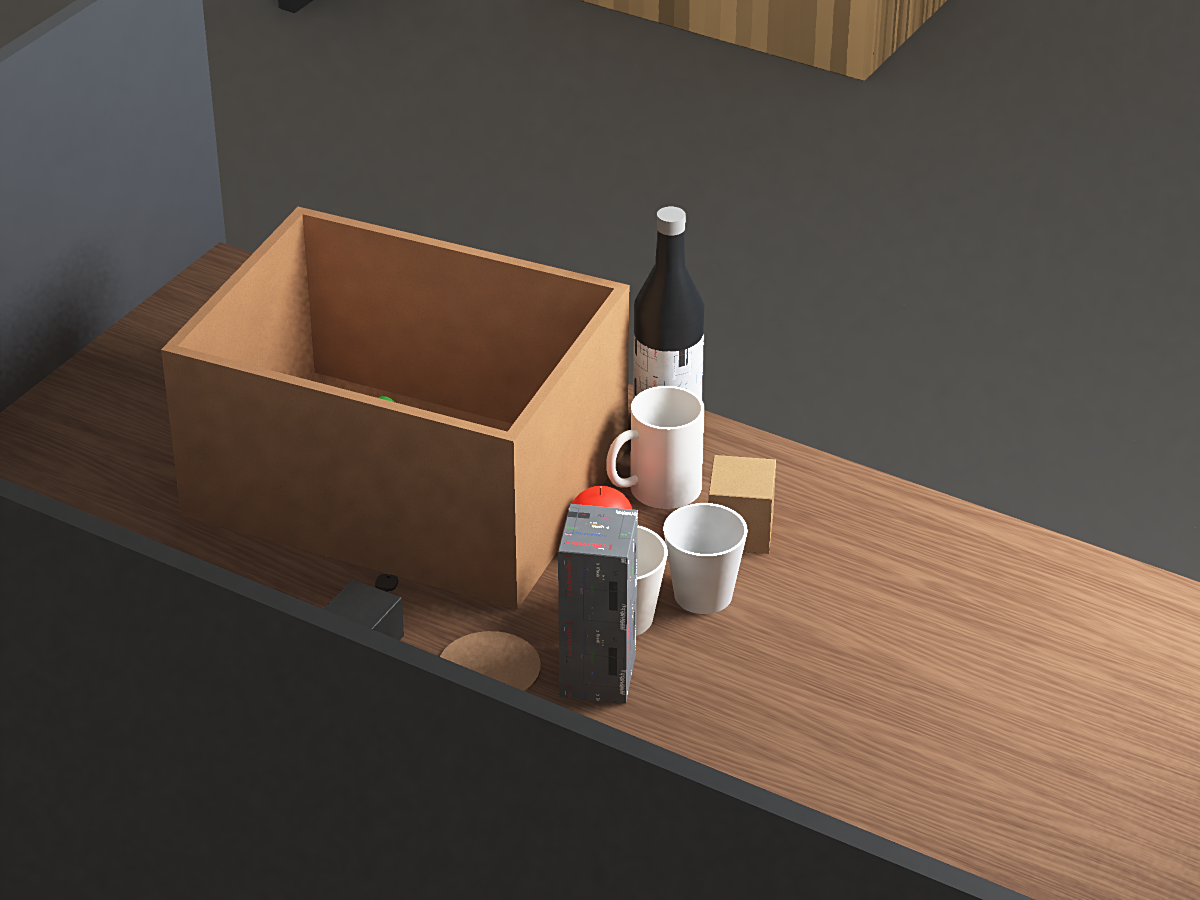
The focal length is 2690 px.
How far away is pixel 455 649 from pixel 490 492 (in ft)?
0.546

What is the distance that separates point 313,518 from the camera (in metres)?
2.831

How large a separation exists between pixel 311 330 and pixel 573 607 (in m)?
0.633

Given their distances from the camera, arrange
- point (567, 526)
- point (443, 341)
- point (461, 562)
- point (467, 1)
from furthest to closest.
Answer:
point (467, 1), point (443, 341), point (461, 562), point (567, 526)

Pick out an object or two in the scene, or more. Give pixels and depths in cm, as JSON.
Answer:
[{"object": "box", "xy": [746, 495], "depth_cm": 281.9}, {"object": "cup", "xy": [704, 555], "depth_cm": 272.0}]

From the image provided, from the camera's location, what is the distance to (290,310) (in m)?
3.015

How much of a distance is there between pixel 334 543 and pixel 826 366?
1.778 metres

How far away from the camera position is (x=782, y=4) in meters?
5.229

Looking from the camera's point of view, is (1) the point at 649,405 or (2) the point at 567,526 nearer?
(2) the point at 567,526

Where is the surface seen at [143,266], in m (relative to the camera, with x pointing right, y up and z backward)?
(-0.546, 0.220, -3.214)

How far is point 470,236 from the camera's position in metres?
4.787

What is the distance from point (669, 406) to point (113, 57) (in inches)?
29.43

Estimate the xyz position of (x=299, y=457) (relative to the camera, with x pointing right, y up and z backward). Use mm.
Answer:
(-312, -8, -2787)

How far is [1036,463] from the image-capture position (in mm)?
4267

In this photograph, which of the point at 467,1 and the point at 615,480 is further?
the point at 467,1

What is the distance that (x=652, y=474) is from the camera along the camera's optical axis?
2897 millimetres

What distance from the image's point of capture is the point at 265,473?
282.1 centimetres

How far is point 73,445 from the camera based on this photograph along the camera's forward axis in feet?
9.873
